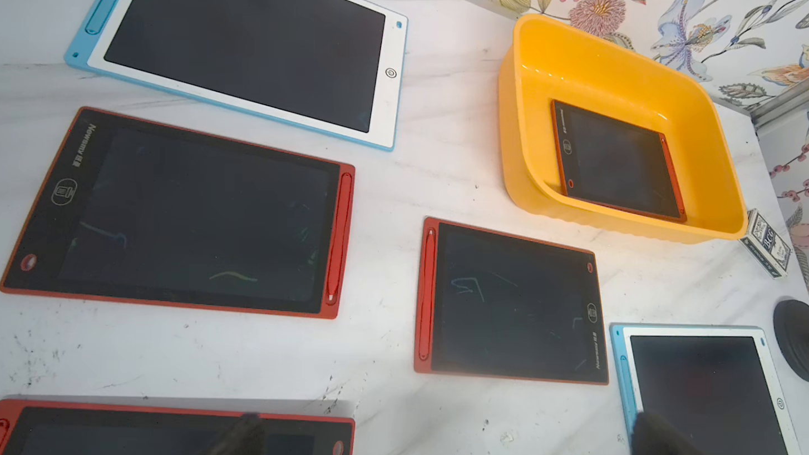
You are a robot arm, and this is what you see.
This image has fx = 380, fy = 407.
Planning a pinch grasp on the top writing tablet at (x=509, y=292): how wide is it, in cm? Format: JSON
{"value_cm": 14.0}
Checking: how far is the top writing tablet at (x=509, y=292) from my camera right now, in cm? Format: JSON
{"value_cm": 39.8}
